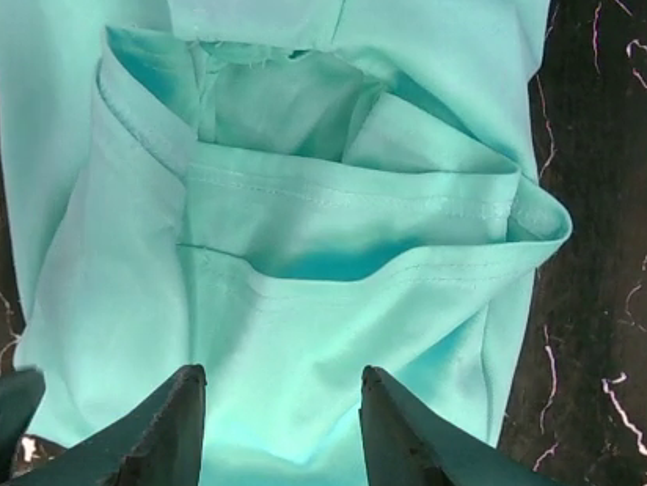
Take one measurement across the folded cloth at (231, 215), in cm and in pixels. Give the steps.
Real size ≈ 24.4 cm
Edges: (8, 221), (562, 207)
Apparent size = √((562 − 8)² + (221 − 207)²) = 554 px
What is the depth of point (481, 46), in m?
0.226
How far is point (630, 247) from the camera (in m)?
0.270
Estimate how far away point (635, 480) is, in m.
0.297
